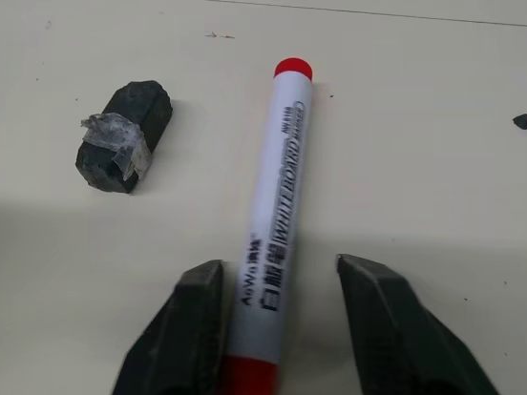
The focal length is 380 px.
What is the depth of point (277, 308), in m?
0.096
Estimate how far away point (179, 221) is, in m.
0.117
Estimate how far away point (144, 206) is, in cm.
12.0
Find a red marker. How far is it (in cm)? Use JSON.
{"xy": [253, 352], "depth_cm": 9.0}
